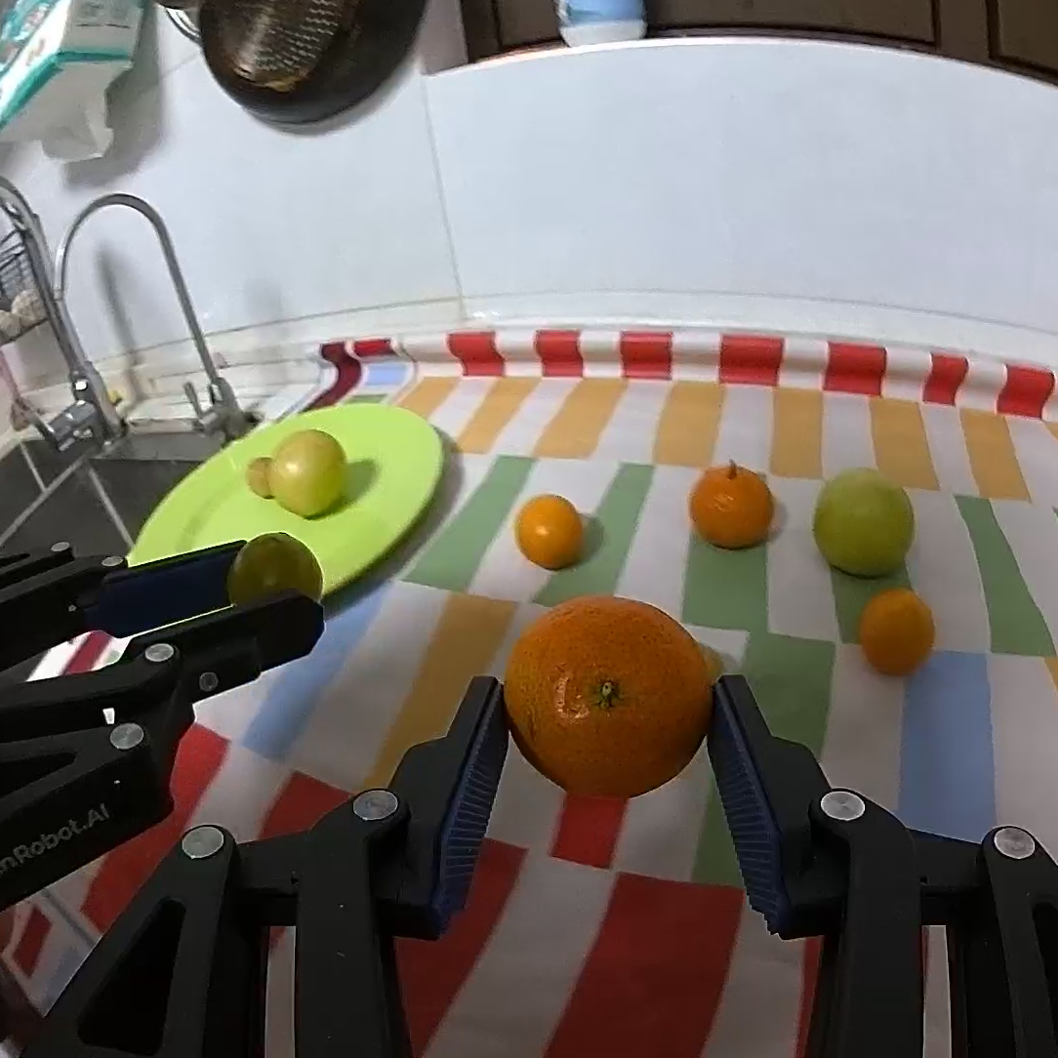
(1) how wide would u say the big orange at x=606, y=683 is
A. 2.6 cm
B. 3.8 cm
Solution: B. 3.8 cm
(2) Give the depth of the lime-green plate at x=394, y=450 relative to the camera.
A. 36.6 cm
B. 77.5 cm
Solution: A. 36.6 cm
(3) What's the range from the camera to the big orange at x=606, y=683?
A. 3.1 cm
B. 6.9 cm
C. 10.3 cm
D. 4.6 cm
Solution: C. 10.3 cm
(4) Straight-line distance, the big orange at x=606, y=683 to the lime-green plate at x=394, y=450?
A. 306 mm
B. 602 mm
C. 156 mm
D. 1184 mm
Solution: A. 306 mm
